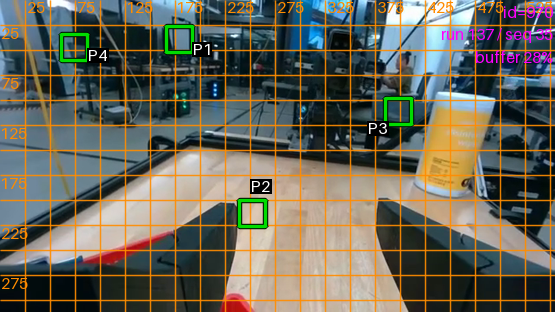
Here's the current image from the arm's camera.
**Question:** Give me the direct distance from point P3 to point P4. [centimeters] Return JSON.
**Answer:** {"estimate_cm": 468}

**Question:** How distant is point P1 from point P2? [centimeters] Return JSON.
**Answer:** {"estimate_cm": 579}

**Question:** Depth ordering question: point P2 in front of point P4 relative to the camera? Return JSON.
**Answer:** {"estimate": true}

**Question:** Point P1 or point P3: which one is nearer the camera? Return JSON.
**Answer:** {"estimate": "point P3"}

